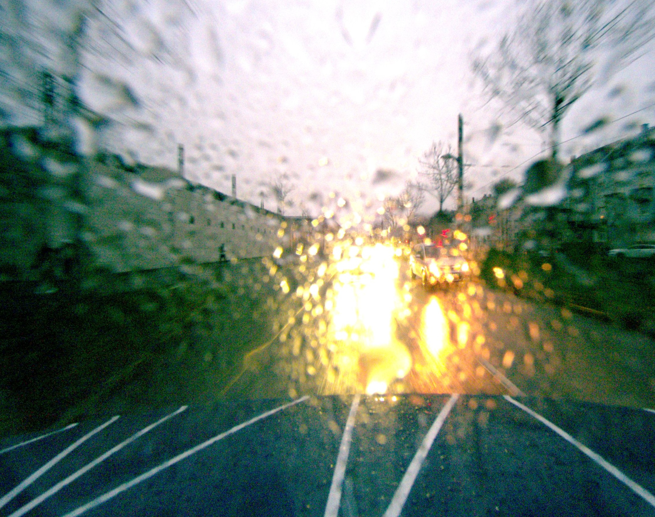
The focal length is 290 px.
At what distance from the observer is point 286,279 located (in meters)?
14.7

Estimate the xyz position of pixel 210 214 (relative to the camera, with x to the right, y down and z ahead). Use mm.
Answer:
(-9455, -3642, 25026)

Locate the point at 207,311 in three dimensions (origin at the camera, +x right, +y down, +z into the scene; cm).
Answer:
(-289, 129, 758)

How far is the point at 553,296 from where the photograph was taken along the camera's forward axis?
7078mm

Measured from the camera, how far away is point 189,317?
267 inches

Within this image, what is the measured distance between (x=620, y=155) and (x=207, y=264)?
55101 mm

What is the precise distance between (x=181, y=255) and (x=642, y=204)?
53995 mm

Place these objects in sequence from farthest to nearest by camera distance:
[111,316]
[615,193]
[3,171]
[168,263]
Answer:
[615,193] → [168,263] → [3,171] → [111,316]

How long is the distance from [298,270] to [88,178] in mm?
11392

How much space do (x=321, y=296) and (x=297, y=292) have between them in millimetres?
1093

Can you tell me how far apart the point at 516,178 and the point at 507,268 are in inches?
811

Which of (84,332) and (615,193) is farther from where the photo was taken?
(615,193)

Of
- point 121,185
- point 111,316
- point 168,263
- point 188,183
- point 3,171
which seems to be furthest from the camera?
point 188,183

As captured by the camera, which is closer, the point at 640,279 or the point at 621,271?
the point at 640,279

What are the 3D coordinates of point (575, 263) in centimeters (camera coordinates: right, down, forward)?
(1759, 36, 1870)

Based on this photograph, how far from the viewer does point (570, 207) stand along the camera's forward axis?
4727cm

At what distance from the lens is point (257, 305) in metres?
8.59

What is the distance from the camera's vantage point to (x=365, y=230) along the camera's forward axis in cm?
1368

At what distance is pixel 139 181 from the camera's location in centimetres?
1740

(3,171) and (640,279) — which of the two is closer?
(640,279)

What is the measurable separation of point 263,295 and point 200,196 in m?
16.5

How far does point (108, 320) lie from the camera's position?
664 centimetres

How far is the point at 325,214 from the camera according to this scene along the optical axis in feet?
153
